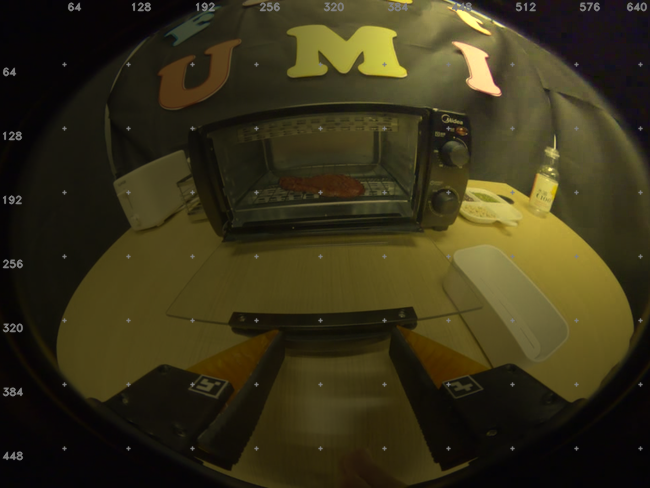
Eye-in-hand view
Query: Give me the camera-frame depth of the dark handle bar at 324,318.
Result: 14.1 cm.
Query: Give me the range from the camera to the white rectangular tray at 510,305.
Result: 16.2 cm.
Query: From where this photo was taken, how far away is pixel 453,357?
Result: 8.6 cm.
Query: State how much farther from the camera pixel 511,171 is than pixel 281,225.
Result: 28.4 cm.
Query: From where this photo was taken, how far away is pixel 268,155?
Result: 41.3 cm.
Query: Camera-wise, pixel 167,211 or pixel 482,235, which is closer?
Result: Pixel 482,235.
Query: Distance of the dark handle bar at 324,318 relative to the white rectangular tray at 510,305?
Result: 20.2 cm.
